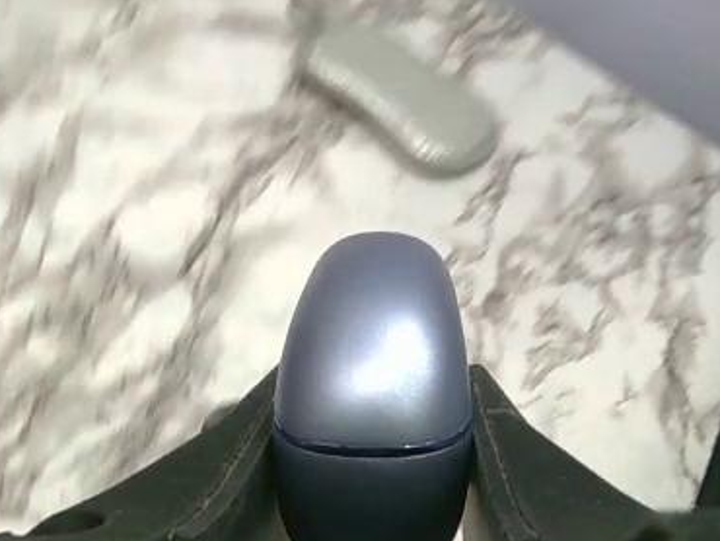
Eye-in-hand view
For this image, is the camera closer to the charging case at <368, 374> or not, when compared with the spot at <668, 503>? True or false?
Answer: true
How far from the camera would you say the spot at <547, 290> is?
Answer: ~47.9 centimetres
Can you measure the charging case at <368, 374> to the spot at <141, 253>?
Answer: ~33.9 centimetres
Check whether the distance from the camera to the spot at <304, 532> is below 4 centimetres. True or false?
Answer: false
